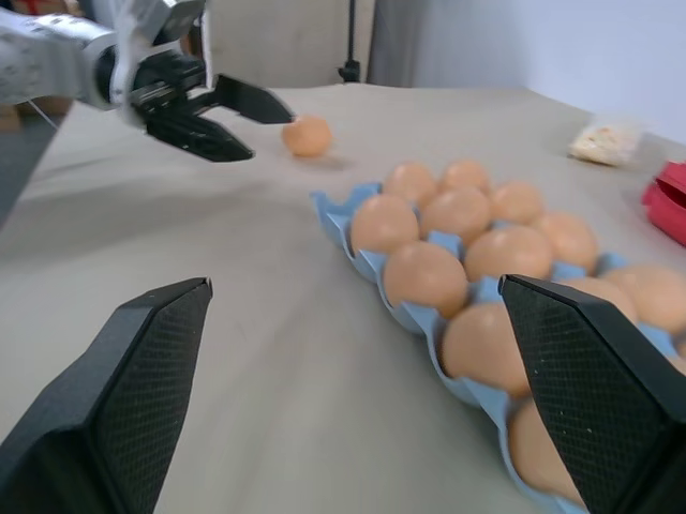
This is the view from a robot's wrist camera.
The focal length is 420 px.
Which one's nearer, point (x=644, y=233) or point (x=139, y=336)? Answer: point (x=139, y=336)
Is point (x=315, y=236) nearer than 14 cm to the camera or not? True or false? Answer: false
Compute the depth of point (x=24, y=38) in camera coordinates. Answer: 28.7 cm
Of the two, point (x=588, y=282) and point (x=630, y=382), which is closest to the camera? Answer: point (x=630, y=382)
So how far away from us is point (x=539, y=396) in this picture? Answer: 8.5 cm
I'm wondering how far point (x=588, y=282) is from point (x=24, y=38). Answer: 37.9 cm
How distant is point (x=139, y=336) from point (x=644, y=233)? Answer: 40.1 cm
